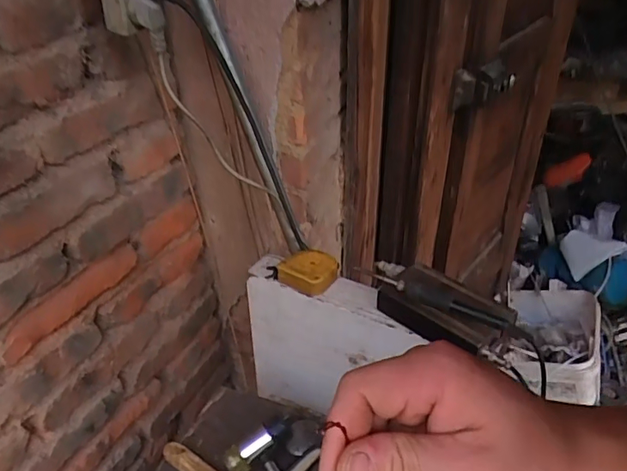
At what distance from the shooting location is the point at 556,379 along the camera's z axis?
1001mm

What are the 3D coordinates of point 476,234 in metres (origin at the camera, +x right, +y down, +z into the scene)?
(0.400, -0.003, 1.234)

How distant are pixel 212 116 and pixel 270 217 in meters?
0.18

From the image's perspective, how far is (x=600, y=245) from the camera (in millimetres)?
1667

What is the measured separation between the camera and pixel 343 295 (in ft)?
2.23

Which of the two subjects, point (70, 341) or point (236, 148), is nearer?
point (70, 341)

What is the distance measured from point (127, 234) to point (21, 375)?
0.22 meters

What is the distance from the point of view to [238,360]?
3.655 feet

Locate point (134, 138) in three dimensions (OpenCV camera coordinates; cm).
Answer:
(-24.9, -13.4, 69.8)

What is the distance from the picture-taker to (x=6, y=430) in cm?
61.6

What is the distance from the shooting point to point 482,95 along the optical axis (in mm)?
828

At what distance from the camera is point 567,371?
3.243 feet

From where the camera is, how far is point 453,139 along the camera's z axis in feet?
3.10

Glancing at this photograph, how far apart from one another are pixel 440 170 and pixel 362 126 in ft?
0.54

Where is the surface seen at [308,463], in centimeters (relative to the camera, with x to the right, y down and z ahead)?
(-0.5, 25.5, 56.1)

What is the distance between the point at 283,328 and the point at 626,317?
1.34 metres

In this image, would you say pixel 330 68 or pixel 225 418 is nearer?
pixel 225 418

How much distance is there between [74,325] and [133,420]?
0.25 meters

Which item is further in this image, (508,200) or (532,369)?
(508,200)

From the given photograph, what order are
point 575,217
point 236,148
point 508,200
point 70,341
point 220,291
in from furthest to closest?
point 575,217
point 508,200
point 220,291
point 236,148
point 70,341

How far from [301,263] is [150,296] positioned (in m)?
0.27

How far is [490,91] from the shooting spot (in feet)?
2.80

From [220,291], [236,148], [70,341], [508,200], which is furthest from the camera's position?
[508,200]
